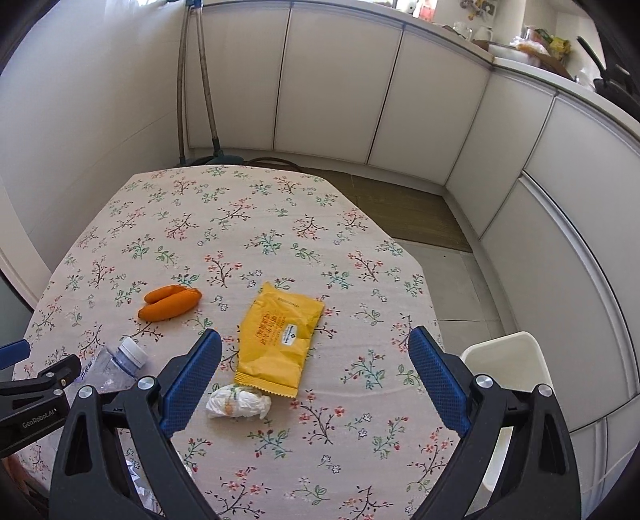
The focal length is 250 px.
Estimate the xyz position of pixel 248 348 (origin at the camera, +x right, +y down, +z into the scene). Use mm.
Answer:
(-65, 82, 225)

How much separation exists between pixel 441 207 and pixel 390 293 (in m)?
0.912

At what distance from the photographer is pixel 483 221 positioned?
0.752 metres

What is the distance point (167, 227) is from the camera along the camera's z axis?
0.332 meters

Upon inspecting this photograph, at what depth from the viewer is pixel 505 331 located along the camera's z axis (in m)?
0.607

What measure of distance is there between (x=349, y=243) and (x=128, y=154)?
2.307ft

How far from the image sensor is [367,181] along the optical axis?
3.463 ft

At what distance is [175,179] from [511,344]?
2.263 feet

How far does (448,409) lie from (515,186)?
84.3 cm

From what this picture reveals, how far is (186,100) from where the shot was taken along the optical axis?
0.739m

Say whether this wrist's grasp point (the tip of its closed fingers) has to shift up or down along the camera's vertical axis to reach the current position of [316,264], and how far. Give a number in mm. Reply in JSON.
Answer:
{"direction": "up", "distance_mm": 37}

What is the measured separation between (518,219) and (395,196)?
0.549 metres

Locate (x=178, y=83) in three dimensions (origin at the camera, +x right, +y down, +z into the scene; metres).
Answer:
(-0.449, -0.593, 0.552)

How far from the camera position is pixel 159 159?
70.4cm

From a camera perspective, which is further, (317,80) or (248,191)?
(317,80)

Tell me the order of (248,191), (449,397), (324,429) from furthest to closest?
1. (248,191)
2. (324,429)
3. (449,397)

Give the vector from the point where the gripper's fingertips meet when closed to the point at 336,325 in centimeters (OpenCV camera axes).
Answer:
(2.4, 3.4, 15.3)

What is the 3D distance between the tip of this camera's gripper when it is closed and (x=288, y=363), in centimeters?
11.5

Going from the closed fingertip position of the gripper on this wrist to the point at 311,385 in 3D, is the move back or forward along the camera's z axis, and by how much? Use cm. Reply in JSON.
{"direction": "forward", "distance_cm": 10.1}

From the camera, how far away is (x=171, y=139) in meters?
0.736

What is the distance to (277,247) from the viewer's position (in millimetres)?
344

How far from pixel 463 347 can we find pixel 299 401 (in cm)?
56.8

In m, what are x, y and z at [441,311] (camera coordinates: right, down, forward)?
(0.370, 0.138, 0.648)

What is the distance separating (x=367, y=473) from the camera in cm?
17.2

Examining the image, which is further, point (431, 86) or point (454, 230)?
point (454, 230)

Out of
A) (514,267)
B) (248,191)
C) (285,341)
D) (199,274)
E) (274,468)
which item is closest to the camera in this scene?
(274,468)
